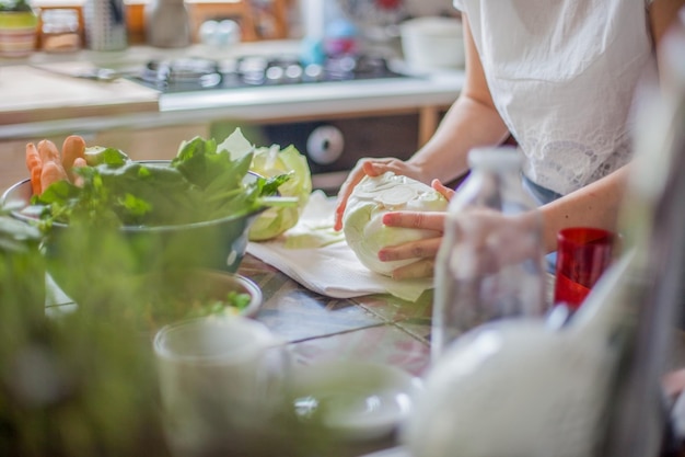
Q: please estimate depth for the kitchen towel
In cm, please. Digits only.
A: 170
Q: Is distance camera to the red glass cup smaller than 330 centimetres? Answer yes or no.
A: Yes
Q: Depth comparison between the point at x=300, y=256 and the glass bottle: which is farther?
A: point at x=300, y=256
Q: i need the depth for the white plate
In cm, please. Digits only.
A: 128
Q: what depth is the point at x=565, y=72 at
In cm, please. Digits only.
A: 189
Q: Checking: how far is the point at x=569, y=9 from my camera right now? In cm, please. Digits only.
A: 186
